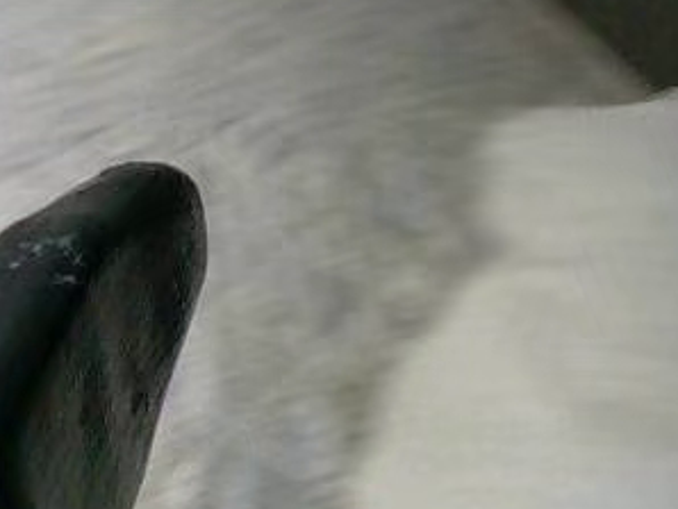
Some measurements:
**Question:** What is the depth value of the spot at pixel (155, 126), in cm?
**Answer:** 93.4 cm

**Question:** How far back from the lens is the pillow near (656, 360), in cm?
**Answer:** 42.1 cm

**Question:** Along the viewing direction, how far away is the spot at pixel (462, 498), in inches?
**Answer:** 15.7 in

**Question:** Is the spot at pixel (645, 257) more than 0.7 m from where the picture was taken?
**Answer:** nope

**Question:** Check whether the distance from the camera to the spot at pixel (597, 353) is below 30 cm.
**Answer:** nope

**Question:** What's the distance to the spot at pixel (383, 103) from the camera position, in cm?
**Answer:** 95.8 cm

